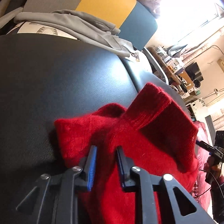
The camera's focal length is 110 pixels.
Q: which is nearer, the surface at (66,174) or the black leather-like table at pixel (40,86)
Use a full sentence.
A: Checking the surface at (66,174) against the black leather-like table at pixel (40,86), the one with less depth is the surface at (66,174).
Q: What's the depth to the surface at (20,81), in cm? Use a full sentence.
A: The surface at (20,81) is at a depth of 11.5 cm.
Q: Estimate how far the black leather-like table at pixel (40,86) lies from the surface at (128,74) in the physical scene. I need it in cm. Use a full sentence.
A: A string stretched from the surface at (128,74) to the black leather-like table at pixel (40,86) would measure 26.9 cm.
